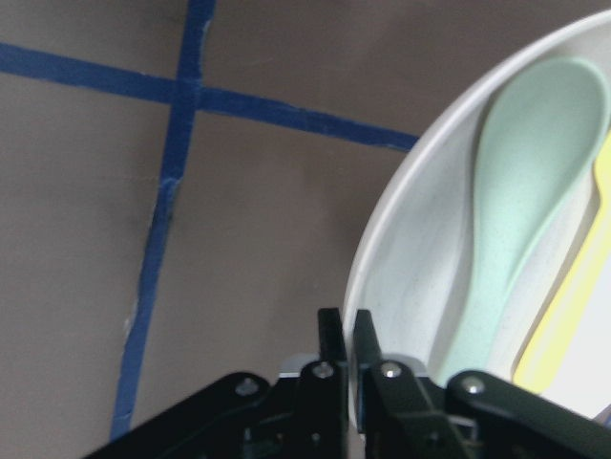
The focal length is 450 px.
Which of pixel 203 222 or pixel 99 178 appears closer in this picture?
pixel 99 178

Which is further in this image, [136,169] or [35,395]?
[35,395]

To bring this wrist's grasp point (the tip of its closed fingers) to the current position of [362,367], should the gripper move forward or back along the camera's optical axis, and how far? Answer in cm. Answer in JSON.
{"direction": "back", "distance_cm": 3.9}

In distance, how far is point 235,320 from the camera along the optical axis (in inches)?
9.48

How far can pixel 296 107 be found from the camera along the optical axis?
20.1 cm

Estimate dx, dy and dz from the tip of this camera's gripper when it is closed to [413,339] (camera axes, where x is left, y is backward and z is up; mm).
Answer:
(-31, -29, -8)

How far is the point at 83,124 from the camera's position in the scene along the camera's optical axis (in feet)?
0.570

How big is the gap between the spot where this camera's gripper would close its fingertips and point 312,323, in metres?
0.104

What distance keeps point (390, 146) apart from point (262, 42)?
82mm

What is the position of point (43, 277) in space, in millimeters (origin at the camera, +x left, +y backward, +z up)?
(118, -194, -22)

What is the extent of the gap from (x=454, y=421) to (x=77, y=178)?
0.539 feet

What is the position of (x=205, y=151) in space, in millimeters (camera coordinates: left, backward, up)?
(47, -195, 33)

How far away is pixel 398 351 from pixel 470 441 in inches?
3.40

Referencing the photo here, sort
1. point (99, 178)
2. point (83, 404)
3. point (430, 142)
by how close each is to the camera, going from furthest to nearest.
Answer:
1. point (83, 404)
2. point (99, 178)
3. point (430, 142)

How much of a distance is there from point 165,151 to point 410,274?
0.113m

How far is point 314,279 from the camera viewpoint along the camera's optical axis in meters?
0.247

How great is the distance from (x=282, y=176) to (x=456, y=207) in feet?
0.276

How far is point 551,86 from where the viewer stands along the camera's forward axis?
15.4 centimetres

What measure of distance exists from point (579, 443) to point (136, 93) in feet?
0.583

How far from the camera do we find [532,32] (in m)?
0.227

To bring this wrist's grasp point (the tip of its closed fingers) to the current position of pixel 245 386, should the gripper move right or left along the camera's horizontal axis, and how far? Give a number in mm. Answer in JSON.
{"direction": "left", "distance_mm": 27}

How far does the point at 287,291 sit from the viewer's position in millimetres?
244

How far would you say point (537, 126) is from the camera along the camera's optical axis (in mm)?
162

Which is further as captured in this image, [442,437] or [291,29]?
[291,29]

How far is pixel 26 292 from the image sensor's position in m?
0.195

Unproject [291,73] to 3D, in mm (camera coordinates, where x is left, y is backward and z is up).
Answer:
(9, -194, 67)

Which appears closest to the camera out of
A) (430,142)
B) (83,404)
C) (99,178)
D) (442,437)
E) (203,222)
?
(442,437)
